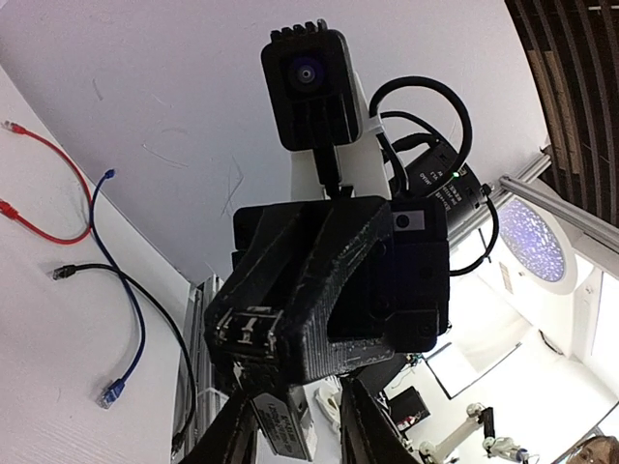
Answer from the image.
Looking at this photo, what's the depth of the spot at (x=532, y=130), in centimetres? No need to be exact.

71

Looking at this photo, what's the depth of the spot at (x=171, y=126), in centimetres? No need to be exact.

55

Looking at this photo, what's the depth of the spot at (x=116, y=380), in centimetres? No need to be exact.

31

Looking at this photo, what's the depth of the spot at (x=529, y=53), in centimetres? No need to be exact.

176

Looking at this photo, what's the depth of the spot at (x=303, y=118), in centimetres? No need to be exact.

13

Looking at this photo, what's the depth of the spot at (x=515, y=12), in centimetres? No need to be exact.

162

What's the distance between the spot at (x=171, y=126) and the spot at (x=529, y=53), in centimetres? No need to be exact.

249

